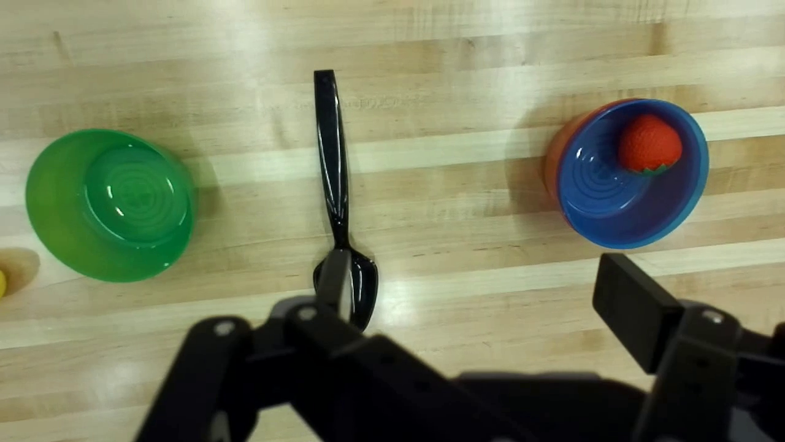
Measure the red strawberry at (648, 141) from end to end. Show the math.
Actual size ≈ 4.5 cm
Edge pixels: (644, 115), (653, 171)
Apparent size = √((653 - 644)² + (171 - 115)²) = 57 px
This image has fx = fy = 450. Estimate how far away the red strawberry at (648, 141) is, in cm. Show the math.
Distance from the camera = focal length × actual size / apparent size = 450 × 4.5 / 57 = 35.5 cm
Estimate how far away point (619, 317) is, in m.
0.145
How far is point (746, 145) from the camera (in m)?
0.421
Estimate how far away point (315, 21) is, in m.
0.356
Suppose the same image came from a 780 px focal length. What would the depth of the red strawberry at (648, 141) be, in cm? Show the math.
Distance from the camera = focal length × actual size / apparent size = 780 × 4.5 / 57 = 61.6 cm
